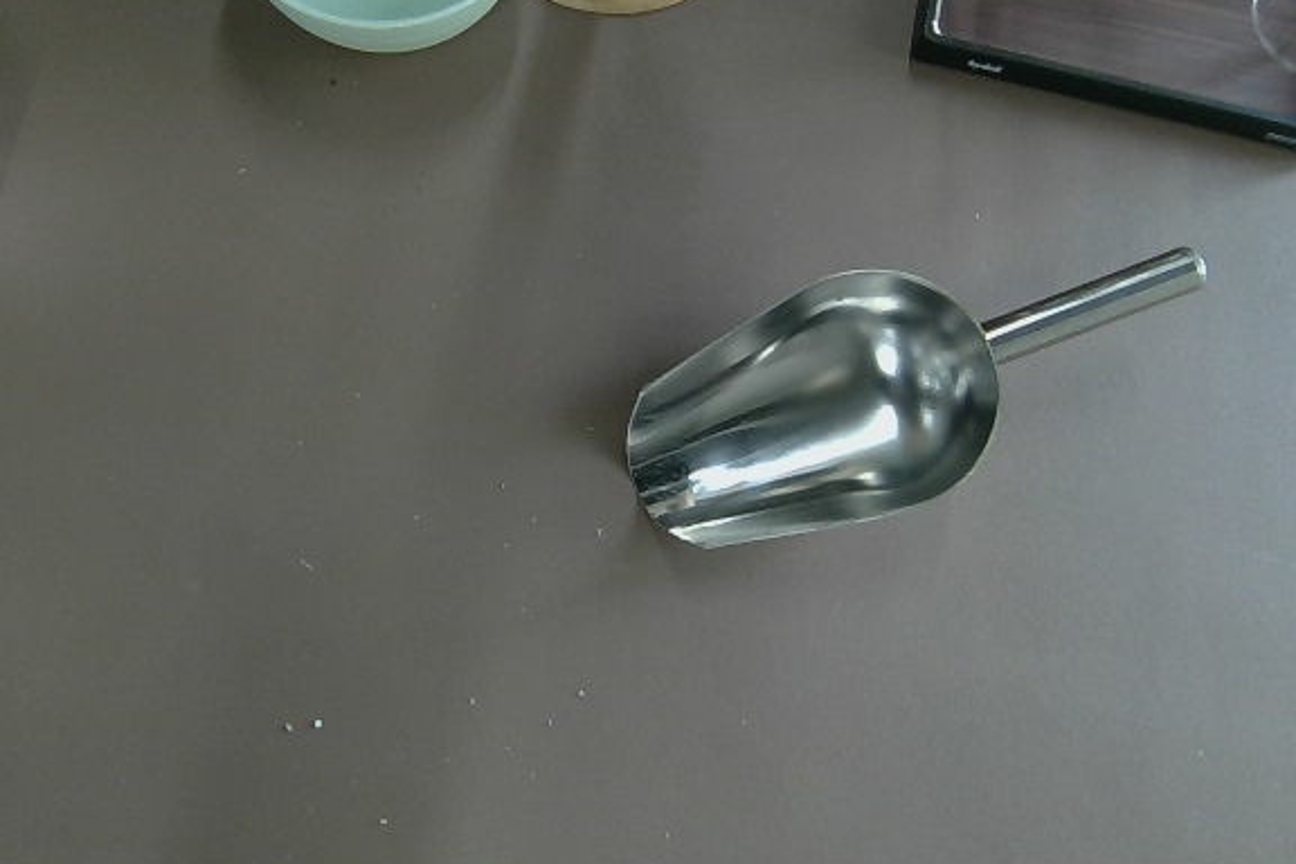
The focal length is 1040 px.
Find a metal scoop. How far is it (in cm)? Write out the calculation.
Position in the image: (838, 408)
Edges: (636, 482), (1202, 262)
Apparent span = √((1202 − 636)² + (482 − 262)²) = 607 px
True span ≈ 24.6 cm
Distance from the camera = focal length × true span ÷ apparent span = 1040 × 24.6 ÷ 607 = 42.1 cm
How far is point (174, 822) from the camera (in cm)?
39.1
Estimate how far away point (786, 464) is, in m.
0.42
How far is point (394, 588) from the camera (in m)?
0.42
